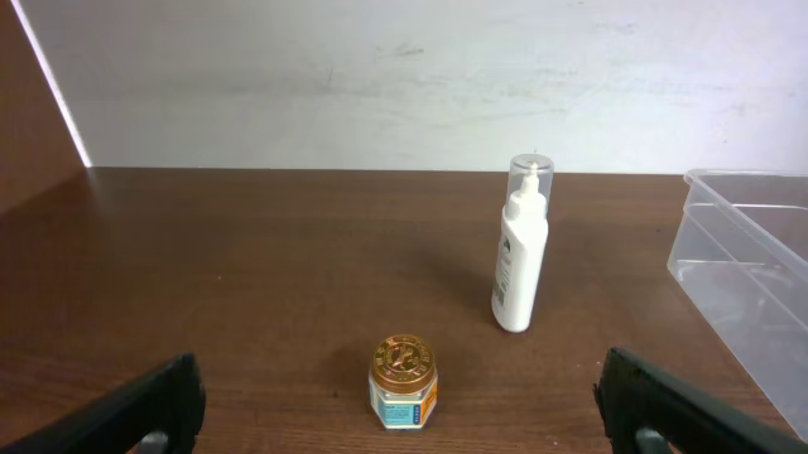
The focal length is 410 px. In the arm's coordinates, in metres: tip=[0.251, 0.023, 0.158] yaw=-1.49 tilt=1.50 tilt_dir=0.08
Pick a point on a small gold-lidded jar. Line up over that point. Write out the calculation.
Small gold-lidded jar: pixel (402, 378)
Spot straight below the gripper: below the picture
Gap right in the picture ≈ -0.003 m
Gap up in the picture ≈ 0.103 m
Picture right, in the arm's axes = (cos(yaw), sin(yaw)) = (cos(-1.49), sin(-1.49)) = (0.081, -0.997)
Picture up, in the arm's axes = (-sin(yaw), cos(yaw)) = (0.997, 0.081)
Move = gap right × picture right + gap up × picture up = -0.003 × (0.081, -0.997) + 0.103 × (0.997, 0.081) = (0.102, 0.011) m
Goal = tip + move = (0.251, 0.023) + (0.102, 0.011) = (0.353, 0.034) m
Distance to move = √(0.102² + 0.011²) = 0.103 m
Lined up already (within 0.02 m)? 0.103 ≥ 0.02, so no
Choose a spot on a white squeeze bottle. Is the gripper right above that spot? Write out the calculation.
White squeeze bottle: pixel (523, 240)
Spot straight below the gripper: below the picture
Gap right in the picture ≈ 0.083 m
Gap up in the picture ≈ 0.186 m
Picture right, in the arm's axes = (cos(yaw), sin(yaw)) = (cos(-1.49), sin(-1.49)) = (0.081, -0.997)
Picture up, in the arm's axes = (-sin(yaw), cos(yaw)) = (0.997, 0.081)
Move = gap right × picture right + gap up × picture up = 0.083 × (0.081, -0.997) + 0.186 × (0.997, 0.081) = (0.192, -0.068) m
Goal = tip + move = (0.251, 0.023) + (0.192, -0.068) = (0.443, -0.045) m
Distance to move = √(0.192² + (-0.068)²) = 0.204 m
Lined up (within 0.02 m)? 0.204 ≥ 0.02, so no
